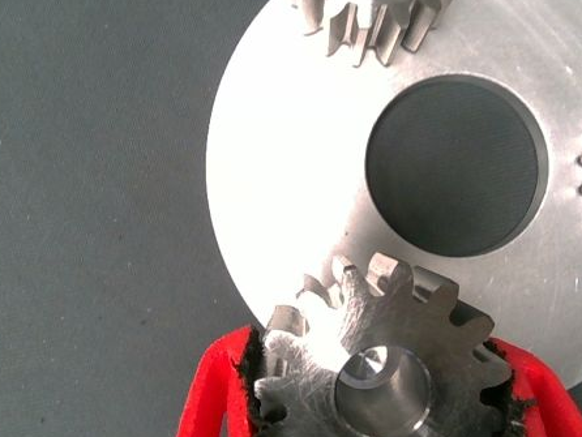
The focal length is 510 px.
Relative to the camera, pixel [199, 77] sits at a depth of 14.1 cm.
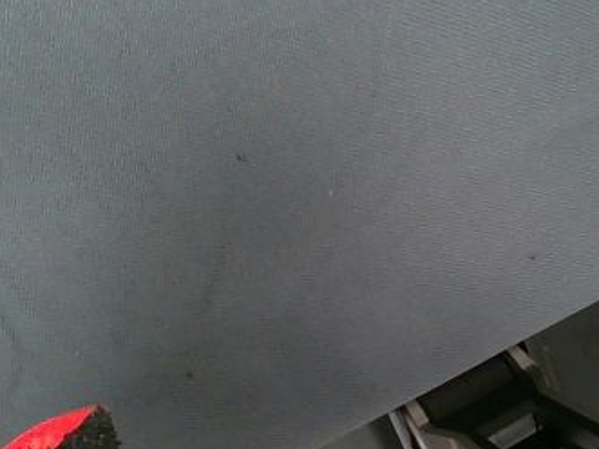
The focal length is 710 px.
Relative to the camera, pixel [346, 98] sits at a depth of 18.8 cm.
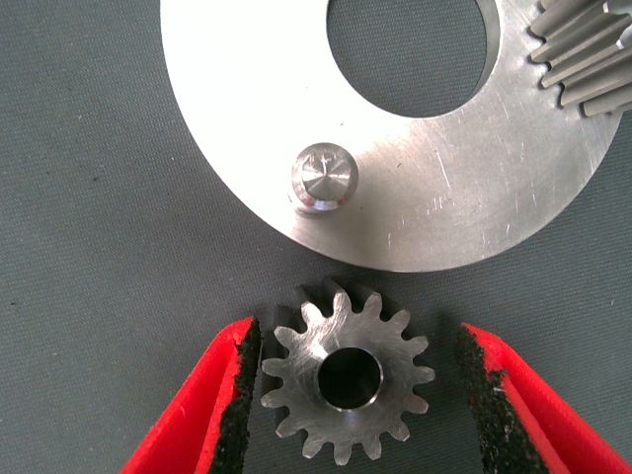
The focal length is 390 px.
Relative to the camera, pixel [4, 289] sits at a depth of 9.8 cm.
